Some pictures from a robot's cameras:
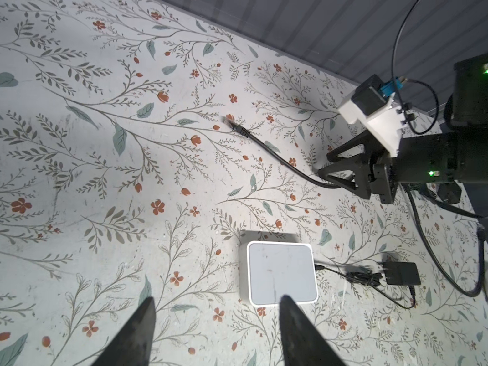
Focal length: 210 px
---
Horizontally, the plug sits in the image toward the right.
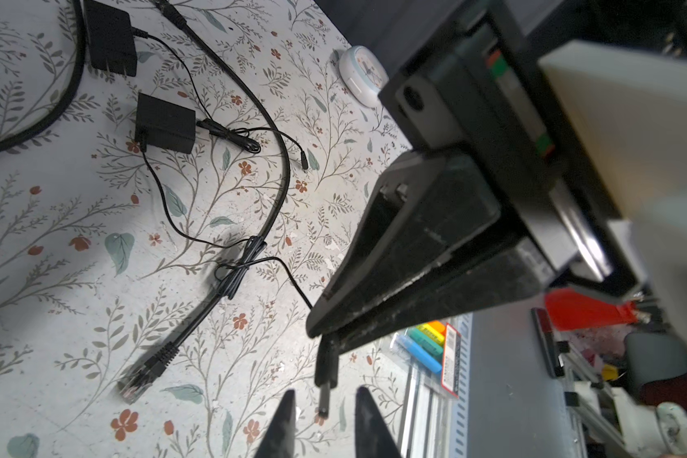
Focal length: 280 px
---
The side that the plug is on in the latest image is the left.
